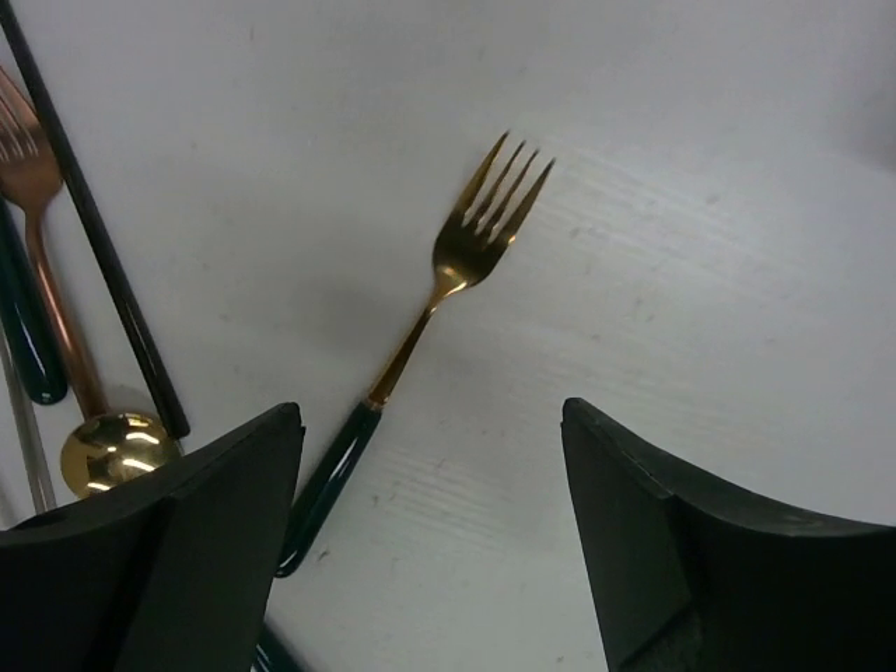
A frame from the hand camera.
How far in front of the end effector tip, along its axis, is the thin chopstick located at (144,349)? No need to be exact.
Approx. 5 cm.

left or right of the gripper, the gold fork located at (478,234)?
Right.

Report the distance the gold fork located at (478,234) lies ahead of the fingertips along the gripper's heading. No need to be exact.
Approx. 8 cm.

Does the thin chopstick located at (144,349) lie left or right of the jaws?
Left.

